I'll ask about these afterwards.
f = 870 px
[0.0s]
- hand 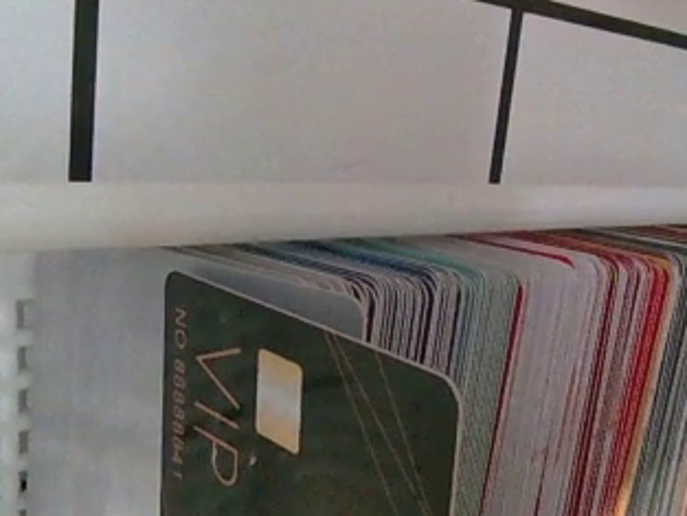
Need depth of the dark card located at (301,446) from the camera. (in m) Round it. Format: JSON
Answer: {"estimate_m": 0.10}
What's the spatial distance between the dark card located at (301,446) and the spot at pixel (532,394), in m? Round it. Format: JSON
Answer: {"estimate_m": 0.06}
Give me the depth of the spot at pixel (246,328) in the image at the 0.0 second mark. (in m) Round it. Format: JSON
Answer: {"estimate_m": 0.10}
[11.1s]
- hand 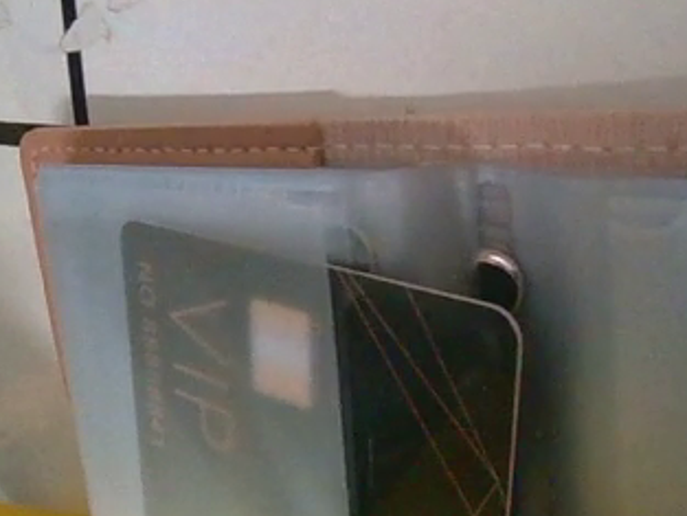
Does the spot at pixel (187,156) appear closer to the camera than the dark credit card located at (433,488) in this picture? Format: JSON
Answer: {"estimate": false}
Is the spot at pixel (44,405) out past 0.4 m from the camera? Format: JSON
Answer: {"estimate": false}
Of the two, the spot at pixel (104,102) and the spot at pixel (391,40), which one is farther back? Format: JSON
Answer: {"estimate": "spot at pixel (104,102)"}
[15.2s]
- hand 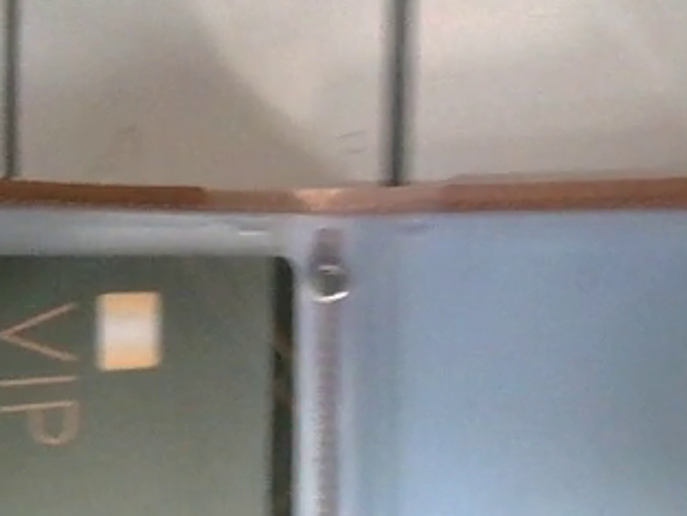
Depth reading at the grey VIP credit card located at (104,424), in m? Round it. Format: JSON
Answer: {"estimate_m": 0.13}
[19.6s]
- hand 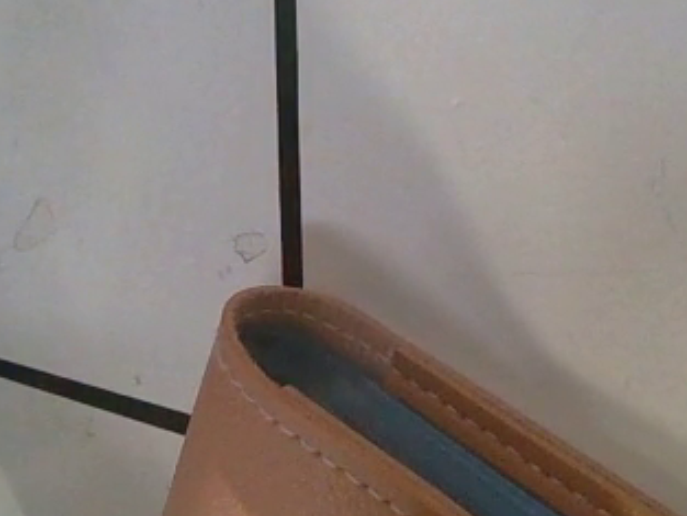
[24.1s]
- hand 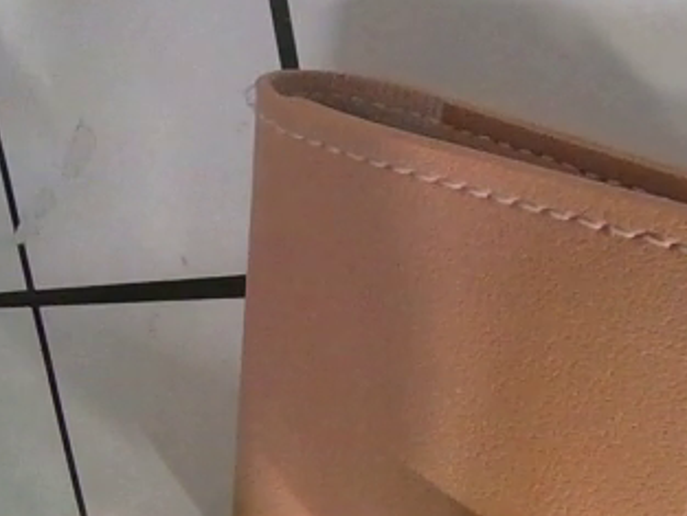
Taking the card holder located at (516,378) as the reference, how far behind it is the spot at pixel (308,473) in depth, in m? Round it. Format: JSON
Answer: {"estimate_m": 0.03}
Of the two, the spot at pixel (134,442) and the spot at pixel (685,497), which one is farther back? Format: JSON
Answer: {"estimate": "spot at pixel (134,442)"}
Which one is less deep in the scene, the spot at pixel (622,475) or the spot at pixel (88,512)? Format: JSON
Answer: {"estimate": "spot at pixel (622,475)"}
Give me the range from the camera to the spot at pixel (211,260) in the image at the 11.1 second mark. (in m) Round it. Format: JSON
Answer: {"estimate_m": 0.10}
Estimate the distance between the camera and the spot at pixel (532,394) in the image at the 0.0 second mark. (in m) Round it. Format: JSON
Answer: {"estimate_m": 0.14}
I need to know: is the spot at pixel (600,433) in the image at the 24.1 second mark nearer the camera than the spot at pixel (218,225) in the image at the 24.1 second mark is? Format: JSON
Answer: {"estimate": true}
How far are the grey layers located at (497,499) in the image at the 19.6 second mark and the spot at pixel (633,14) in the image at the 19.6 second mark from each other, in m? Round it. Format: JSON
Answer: {"estimate_m": 0.05}
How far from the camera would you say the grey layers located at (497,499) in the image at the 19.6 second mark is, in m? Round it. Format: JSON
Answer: {"estimate_m": 0.09}
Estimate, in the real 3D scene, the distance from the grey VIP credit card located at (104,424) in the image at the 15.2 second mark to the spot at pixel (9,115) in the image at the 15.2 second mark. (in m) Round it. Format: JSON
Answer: {"estimate_m": 0.10}
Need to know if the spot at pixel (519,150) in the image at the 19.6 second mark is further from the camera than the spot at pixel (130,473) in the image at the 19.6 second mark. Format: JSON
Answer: {"estimate": false}
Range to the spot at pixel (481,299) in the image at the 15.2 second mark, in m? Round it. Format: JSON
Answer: {"estimate_m": 0.13}
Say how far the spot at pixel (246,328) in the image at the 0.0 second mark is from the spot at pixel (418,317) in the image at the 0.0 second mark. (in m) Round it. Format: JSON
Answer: {"estimate_m": 0.03}
